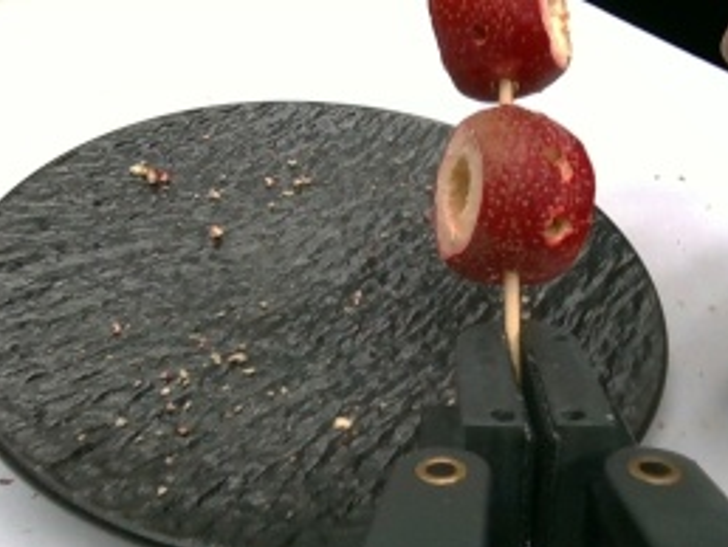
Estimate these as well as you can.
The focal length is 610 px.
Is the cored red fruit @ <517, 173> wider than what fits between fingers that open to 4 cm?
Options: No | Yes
No
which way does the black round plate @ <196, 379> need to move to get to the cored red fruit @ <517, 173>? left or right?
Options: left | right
right
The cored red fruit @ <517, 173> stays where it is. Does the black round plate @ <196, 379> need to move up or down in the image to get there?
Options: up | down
up
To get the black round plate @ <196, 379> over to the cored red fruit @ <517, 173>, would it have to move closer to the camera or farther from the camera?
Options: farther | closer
closer
